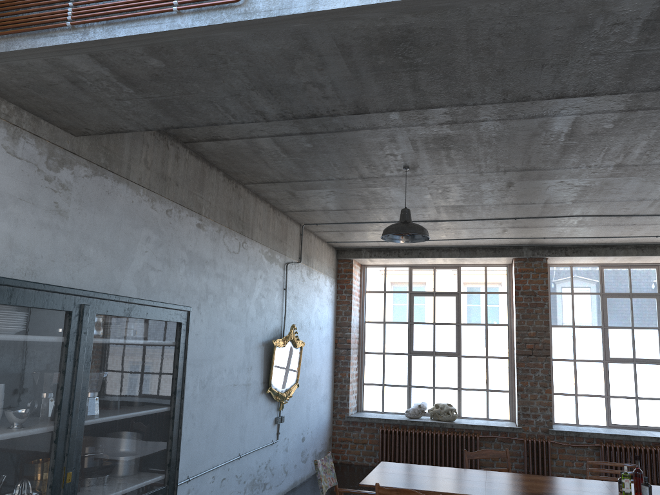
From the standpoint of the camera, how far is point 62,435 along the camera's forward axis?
3051 mm

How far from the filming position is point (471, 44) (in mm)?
2640

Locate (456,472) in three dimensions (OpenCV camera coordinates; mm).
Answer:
(1213, 2151, 5473)

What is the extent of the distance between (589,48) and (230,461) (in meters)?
5.40

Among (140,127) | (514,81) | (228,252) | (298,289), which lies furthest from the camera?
(298,289)

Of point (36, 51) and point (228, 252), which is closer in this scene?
point (36, 51)

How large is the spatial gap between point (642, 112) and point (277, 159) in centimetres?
328

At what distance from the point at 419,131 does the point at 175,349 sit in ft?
8.88

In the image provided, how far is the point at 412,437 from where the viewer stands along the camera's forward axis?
980cm

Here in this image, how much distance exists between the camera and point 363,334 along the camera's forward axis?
11.3 meters

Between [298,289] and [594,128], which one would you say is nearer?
[594,128]

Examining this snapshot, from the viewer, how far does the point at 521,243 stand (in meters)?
9.79

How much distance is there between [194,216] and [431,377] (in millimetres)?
6755

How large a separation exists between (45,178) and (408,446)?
786 centimetres

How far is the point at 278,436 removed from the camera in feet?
25.4

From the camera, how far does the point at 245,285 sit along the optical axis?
6782mm

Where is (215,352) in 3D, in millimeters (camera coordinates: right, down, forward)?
(-1207, 1105, 6028)

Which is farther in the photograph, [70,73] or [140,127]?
[140,127]

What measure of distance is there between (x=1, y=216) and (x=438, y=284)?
28.8 ft

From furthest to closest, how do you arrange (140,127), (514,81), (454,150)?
1. (454,150)
2. (140,127)
3. (514,81)

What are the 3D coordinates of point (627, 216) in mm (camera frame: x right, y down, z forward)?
(3948, -415, 7586)

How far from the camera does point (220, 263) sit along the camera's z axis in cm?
616

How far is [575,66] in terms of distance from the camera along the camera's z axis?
281 centimetres
